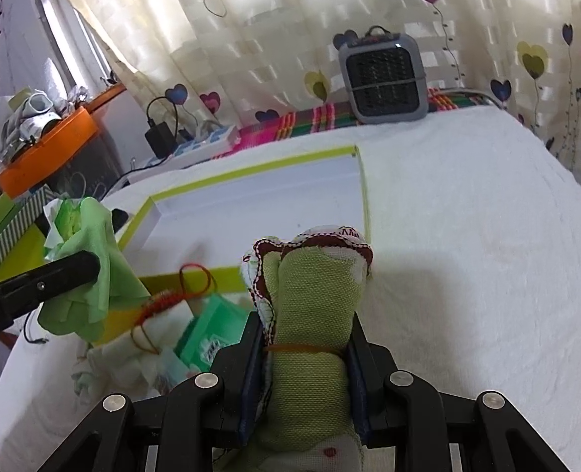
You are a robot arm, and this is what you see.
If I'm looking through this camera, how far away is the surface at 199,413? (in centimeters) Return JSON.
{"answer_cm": 6}
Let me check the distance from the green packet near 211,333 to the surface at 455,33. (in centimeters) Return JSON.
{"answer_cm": 58}
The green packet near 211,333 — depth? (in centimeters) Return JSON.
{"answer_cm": 17}
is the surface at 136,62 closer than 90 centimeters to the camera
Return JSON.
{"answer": true}
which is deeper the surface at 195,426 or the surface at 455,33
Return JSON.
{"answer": "surface at 455,33"}
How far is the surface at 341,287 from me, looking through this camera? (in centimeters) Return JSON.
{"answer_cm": 10}
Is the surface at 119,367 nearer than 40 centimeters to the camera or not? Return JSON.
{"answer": true}
